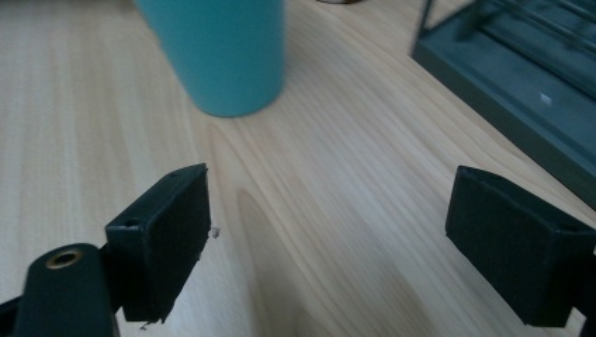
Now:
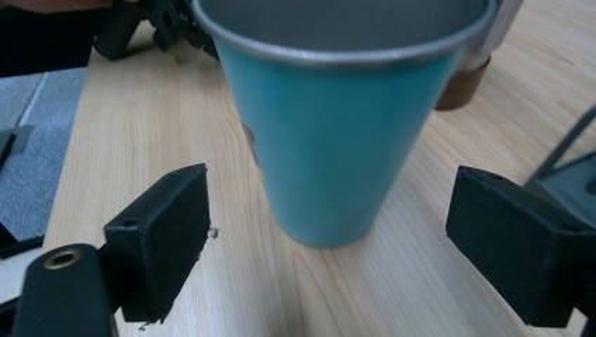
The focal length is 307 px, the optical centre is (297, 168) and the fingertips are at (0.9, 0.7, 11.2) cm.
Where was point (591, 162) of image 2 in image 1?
[459, 18]
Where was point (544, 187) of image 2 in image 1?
[426, 46]
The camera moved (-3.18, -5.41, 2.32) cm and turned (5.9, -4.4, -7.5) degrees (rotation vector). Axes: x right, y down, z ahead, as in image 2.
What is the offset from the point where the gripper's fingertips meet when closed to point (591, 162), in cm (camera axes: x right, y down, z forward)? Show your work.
Match in image 1: (459, 18)
Lens distortion: small
Without the rotation = (459, 18) rotated by (-5.9, 4.4, 7.5) degrees = (500, 73)
Parallax in x = 500 - 591 = -91 px
Pixels from centre = 500 - 297 = 203 px
Depth = (focal length * move right - pixels from centre * move ahead) / parallax = (307 * (-3.18) - 203 * 2.32) / (-91) = (-976.26 - 470.96) / (-91) = -1447.22 / (-91) = 15.9 cm
Right of the camera ≈ 15.4 cm
Down from the camera ≈ -0.3 cm
From the fingertips = (right, down, depth) - fingertips = (15.4, -0.3, 15.9) - (0.9, 0.7, 11.2) = (14.5, -1.0, 4.7) cm
If I closed now, would that point be between the fingertips? no
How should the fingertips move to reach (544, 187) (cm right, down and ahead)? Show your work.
Match in image 1: (426, 46)
Lens distortion: small
Without the rotation = (426, 46) rotated by (-5.9, 4.4, 7.5) degrees = (463, 97)
Parallax in y = 97 - 187 = -90 px
Pixels from centre = 97 - 168 = -71 px
Depth = (focal length * move down - pixels from centre * move ahead) / parallax = (307 * (-5.41) - (-71) * 2.32) / (-90) = (-1660.87 - (-164.72)) / (-90) = -1496.15 / (-90) = 16.6 cm
Right of the camera ≈ 13.5 cm
Down from the camera ≈ 1.1 cm
From the fingertips = (right, down, depth) - fingertips = (13.5, 1.1, 16.6) - (0.9, 0.7, 11.2) = (12.6, 0.4, 5.4) cm
If I closed now, would that point be between the fingertips? no
